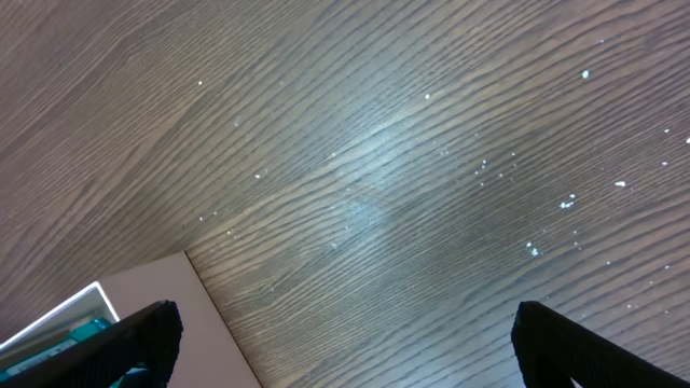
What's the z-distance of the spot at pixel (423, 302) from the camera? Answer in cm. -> around 31.2 centimetres
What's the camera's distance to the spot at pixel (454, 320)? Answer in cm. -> around 30.7 centimetres
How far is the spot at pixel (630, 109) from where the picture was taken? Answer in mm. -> around 268 millimetres
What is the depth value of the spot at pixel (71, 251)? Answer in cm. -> around 39.3 centimetres
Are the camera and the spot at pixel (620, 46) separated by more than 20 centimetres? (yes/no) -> yes
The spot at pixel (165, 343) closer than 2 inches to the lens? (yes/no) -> no
